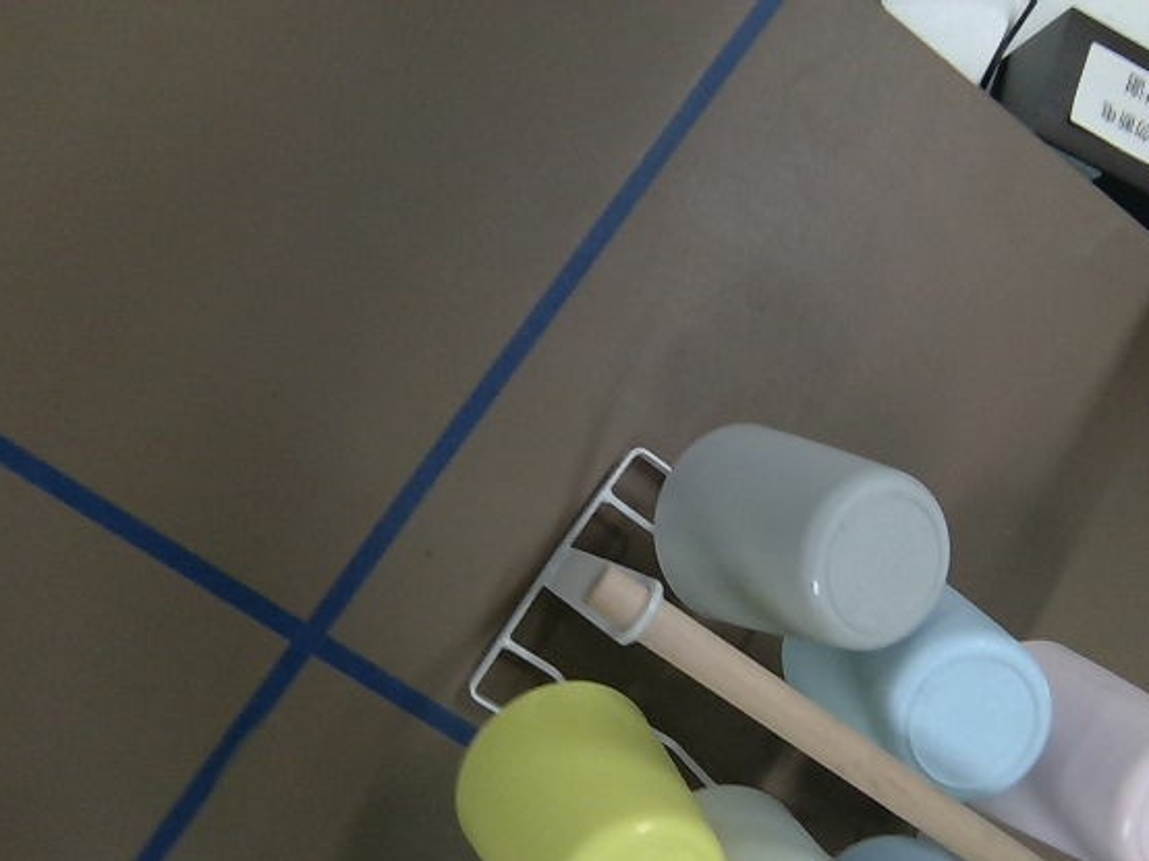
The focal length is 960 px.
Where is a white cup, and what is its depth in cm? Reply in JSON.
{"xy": [785, 534], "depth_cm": 29.2}
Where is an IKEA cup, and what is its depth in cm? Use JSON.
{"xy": [577, 810], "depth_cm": 28.7}
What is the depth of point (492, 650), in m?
0.42
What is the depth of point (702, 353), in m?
0.45
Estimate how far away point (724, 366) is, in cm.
44.9
